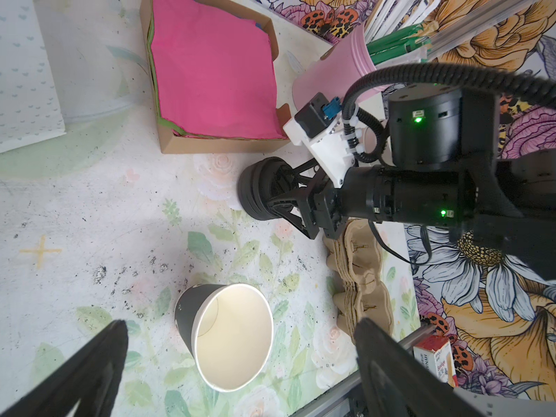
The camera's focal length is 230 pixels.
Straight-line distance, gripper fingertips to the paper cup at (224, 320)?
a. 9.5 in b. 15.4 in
a.
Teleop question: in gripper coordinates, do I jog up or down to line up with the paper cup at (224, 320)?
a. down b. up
a.
